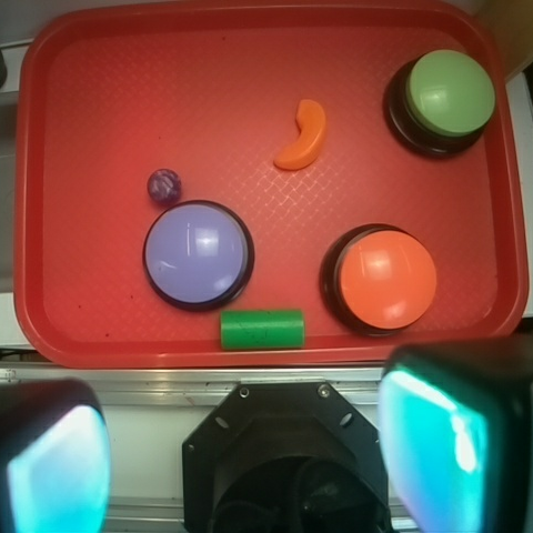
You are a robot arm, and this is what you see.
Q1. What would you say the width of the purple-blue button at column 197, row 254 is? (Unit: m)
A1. 0.079 m

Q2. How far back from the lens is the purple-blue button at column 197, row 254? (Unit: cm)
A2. 26.5 cm

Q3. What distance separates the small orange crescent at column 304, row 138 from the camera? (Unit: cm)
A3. 29.3 cm

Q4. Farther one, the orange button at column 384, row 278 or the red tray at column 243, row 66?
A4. The red tray

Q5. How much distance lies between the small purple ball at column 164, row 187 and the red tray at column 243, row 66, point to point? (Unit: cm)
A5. 12.9 cm

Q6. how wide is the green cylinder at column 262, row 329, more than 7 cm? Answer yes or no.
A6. No

